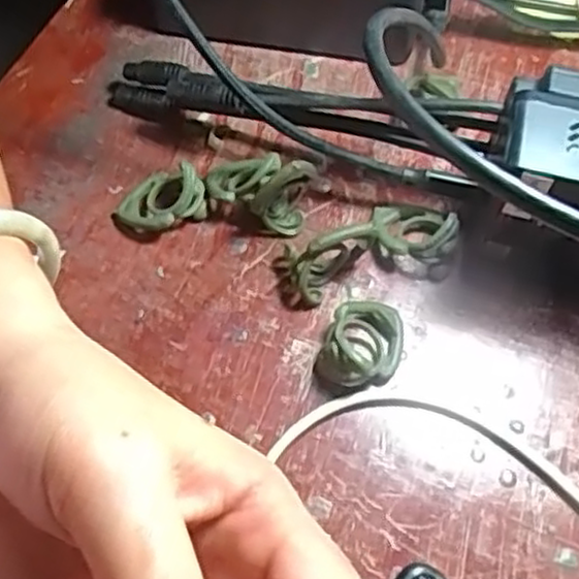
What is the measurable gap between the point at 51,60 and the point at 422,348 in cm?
22.4

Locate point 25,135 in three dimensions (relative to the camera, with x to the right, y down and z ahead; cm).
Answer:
(-12.2, -7.1, 34.4)

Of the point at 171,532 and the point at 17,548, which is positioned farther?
the point at 17,548

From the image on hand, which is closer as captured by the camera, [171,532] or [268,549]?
[171,532]

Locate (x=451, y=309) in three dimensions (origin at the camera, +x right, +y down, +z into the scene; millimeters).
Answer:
(64, 7, 309)

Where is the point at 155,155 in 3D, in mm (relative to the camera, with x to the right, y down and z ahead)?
(-61, -61, 340)

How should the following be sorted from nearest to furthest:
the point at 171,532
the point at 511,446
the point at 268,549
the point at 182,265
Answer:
1. the point at 171,532
2. the point at 268,549
3. the point at 511,446
4. the point at 182,265

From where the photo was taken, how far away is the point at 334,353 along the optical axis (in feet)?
0.921

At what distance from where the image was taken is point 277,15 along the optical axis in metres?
0.348

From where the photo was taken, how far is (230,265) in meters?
0.316

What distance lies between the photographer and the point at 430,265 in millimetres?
310

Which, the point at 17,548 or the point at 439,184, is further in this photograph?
the point at 439,184

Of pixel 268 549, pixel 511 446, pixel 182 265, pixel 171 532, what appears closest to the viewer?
pixel 171 532

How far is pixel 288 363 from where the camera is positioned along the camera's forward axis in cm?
29.8

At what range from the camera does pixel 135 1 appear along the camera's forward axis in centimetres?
38.0

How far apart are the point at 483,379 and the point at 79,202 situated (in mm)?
182

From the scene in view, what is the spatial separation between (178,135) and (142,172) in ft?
0.086

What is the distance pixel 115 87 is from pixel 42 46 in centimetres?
4.8

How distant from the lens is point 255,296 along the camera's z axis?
1.017 ft

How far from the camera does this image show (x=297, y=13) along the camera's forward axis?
34.4cm

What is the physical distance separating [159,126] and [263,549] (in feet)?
0.712

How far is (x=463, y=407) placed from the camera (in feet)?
0.951

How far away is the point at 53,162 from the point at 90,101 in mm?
38
